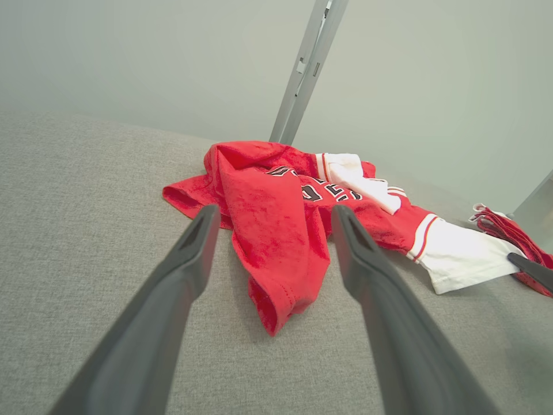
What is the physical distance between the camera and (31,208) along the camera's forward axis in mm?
235

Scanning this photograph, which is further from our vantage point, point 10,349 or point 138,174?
point 138,174

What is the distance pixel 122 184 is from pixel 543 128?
125.9cm

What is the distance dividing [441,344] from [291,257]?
0.182m

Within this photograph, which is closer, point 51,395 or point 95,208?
point 51,395

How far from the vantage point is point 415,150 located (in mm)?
941

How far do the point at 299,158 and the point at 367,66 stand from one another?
0.522 meters

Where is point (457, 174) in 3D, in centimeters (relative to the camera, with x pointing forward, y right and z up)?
(101.9, 64.8, 11.8)

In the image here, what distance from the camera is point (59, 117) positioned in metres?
0.377

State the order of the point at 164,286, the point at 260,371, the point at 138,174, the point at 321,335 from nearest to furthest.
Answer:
the point at 164,286, the point at 260,371, the point at 321,335, the point at 138,174

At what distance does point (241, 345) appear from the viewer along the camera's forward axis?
21.4cm

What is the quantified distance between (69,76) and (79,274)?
63.4 cm

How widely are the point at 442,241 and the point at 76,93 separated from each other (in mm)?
807

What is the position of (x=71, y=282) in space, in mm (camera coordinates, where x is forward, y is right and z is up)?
(201, -152, -56)

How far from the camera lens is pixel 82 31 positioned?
0.566 m

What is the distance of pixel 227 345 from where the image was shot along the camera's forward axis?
210 millimetres

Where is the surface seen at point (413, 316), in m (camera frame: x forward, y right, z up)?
(0.065, 0.031, -0.025)

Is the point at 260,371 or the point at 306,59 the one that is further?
the point at 306,59

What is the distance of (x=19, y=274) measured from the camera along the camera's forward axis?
0.630 ft

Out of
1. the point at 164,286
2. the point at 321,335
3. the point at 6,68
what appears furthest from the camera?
the point at 6,68

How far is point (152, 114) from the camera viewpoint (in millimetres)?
711

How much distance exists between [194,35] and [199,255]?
702 millimetres

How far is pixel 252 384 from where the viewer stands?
19.9cm
